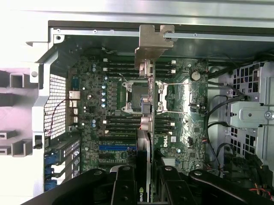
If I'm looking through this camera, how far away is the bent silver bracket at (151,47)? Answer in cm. ~11.4 centimetres
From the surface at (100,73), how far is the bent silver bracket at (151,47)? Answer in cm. ~27.8 centimetres
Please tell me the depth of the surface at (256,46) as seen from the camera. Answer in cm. ~26.4 centimetres
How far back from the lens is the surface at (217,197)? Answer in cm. ~8.8 centimetres
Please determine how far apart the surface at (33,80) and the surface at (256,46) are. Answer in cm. ~34.5 centimetres
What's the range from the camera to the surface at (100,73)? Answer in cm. ~37.6 centimetres
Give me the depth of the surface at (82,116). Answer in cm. ~37.8 centimetres
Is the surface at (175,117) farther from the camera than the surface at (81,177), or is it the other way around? The surface at (175,117)
